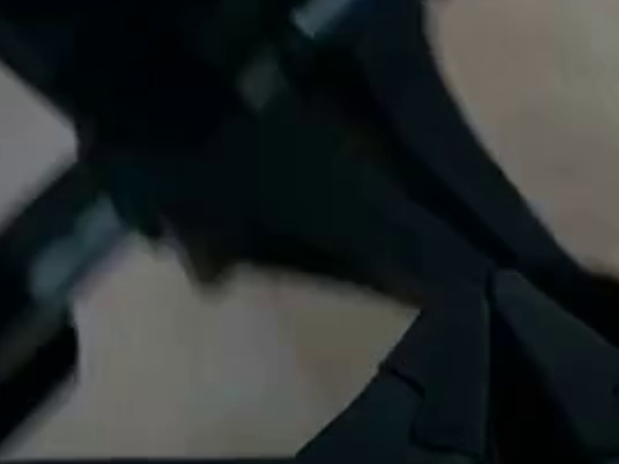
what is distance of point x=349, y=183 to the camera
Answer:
5.1in
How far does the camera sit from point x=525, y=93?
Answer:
9.8in
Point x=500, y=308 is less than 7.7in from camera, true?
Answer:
yes
